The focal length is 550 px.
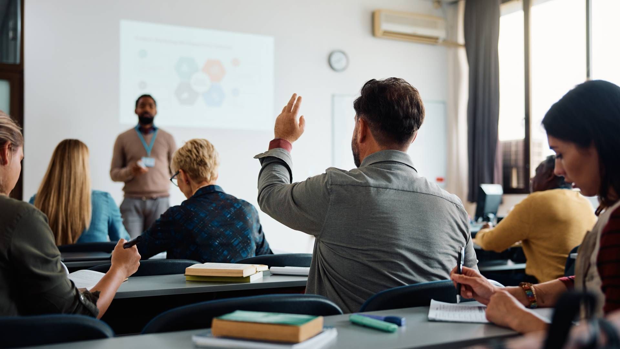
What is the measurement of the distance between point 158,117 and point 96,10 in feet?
3.97

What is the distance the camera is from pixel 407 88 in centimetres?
181

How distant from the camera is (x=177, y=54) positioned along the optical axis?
5863 millimetres

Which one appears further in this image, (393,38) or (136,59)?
(393,38)

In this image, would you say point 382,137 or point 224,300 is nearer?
point 224,300

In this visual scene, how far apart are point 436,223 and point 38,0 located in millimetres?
5023

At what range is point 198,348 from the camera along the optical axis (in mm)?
1044

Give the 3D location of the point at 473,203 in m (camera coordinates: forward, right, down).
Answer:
(7.25, 2.15, 0.37)

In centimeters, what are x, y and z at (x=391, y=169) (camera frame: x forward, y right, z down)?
(172, 25, -2)

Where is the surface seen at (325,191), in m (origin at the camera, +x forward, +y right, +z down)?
(1.64, 0.05, 0.05)

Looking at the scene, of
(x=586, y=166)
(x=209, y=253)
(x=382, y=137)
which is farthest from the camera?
(x=209, y=253)

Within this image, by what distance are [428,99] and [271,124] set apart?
7.53ft

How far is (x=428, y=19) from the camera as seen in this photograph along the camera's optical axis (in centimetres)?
721

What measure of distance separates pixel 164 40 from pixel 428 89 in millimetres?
3473

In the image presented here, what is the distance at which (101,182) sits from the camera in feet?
18.4

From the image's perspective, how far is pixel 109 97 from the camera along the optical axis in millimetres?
5594

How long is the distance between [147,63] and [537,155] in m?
4.59

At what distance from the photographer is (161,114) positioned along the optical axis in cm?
581

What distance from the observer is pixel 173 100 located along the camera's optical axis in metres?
5.87

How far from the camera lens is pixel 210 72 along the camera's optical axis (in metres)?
6.02

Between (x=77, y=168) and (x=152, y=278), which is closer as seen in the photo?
(x=152, y=278)

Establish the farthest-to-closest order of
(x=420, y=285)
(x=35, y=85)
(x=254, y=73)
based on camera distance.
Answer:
(x=254, y=73) → (x=35, y=85) → (x=420, y=285)

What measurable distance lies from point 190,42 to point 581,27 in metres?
4.29
